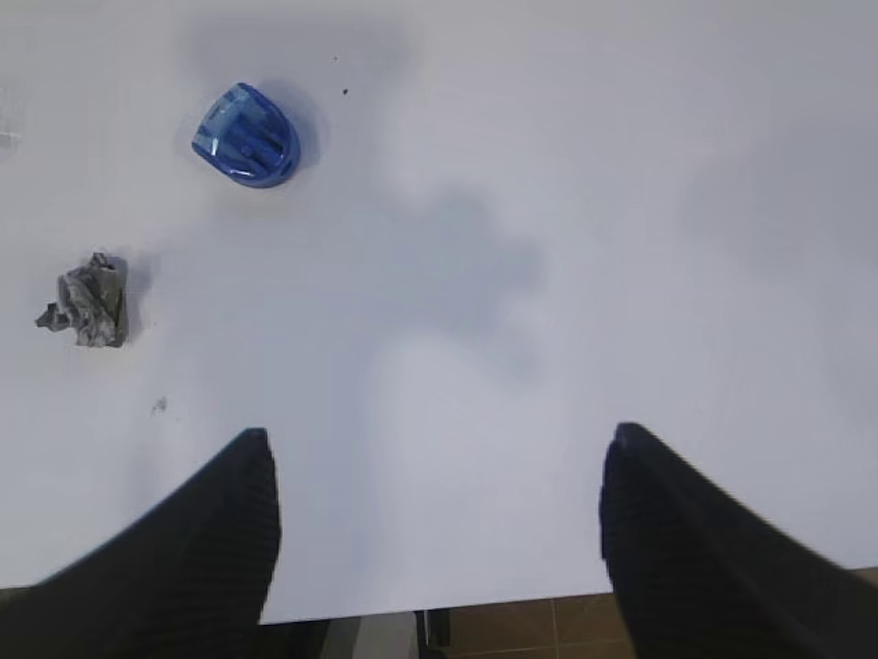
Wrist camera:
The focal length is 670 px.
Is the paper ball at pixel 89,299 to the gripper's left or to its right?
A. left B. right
A
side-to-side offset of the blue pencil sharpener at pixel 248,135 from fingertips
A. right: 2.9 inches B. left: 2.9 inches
B
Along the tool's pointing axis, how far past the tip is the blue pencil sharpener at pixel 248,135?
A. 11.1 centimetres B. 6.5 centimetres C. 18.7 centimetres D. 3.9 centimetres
C
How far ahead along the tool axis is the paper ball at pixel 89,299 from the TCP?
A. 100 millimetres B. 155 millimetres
B
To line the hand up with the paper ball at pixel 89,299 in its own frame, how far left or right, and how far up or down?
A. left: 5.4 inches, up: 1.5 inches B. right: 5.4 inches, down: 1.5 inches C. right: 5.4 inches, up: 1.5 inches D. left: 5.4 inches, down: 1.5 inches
D
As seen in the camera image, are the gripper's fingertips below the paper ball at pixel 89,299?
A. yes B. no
A
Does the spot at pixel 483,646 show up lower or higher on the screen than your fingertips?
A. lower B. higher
A
